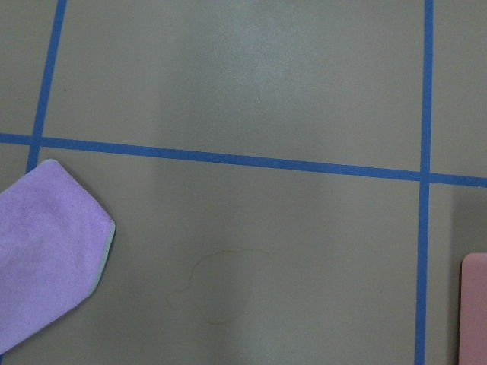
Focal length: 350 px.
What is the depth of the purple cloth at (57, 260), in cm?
33.2
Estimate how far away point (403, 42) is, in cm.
38.1
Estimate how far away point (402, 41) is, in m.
0.38
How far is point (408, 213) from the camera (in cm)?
35.8
